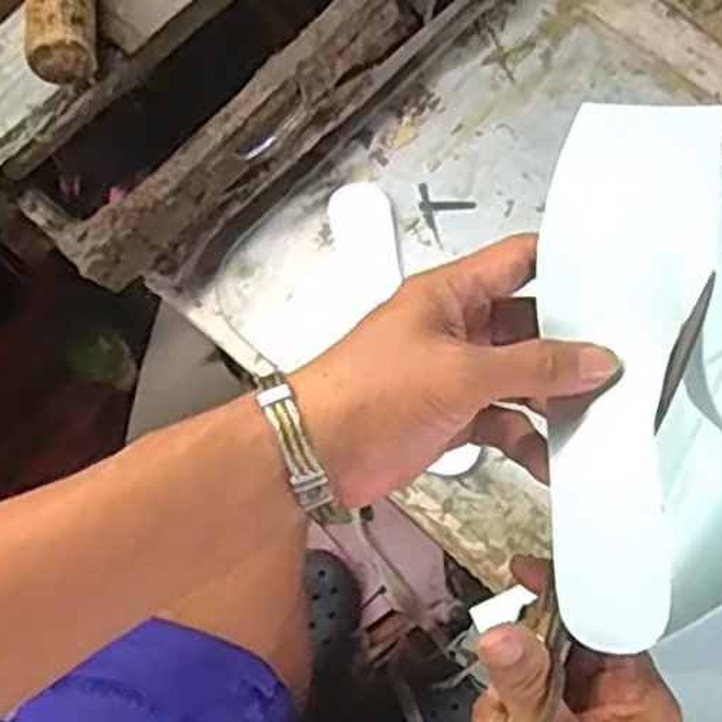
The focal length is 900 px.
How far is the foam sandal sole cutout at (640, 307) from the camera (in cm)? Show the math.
Edge pixels: (640, 106), (589, 649)
Actual span ≈ 23.4 cm
Apparent span = √((640 − 589)² + (649 − 106)²) = 545 px
Depth = focal length × actual span ÷ apparent span = 900 × 23.4 ÷ 545 = 38.6 cm
